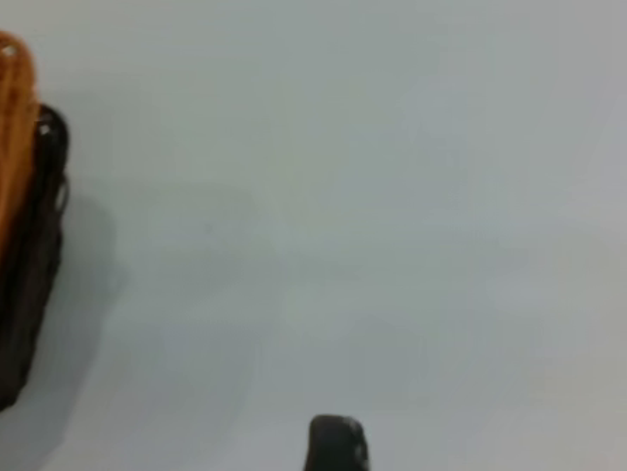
> What's the range from the camera to the spot at pixel 460,117 in centimeters? Round it.
60
> How far apart are the spot at pixel 444,396 and the black basket at 20,319 in real space, point to point in centimeters? Round it.
24
> Depth estimate for the black basket at 20,319, please. (in centimeters) Round it.
45
> Depth order question: does the spot at pixel 141,23 come after the spot at pixel 503,233 going away from the camera?
yes
> If you measured from the camera, would the spot at pixel 444,396 or the spot at pixel 131,127 be closer?
spot at pixel 444,396
> Straight-line distance, the spot at pixel 141,23 to the spot at pixel 221,384 in centimeters? Round it.
32
> How far is the spot at pixel 0,308 from where the picture was taken in centimeters? Round it.
44
